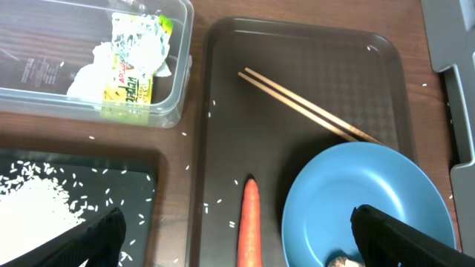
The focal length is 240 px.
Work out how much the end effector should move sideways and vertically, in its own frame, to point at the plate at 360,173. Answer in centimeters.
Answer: right 15.8 and down 11.2
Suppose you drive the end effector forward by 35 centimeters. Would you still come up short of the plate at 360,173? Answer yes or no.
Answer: no
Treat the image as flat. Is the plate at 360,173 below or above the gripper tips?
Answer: above
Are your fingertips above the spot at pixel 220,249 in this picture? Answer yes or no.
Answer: yes
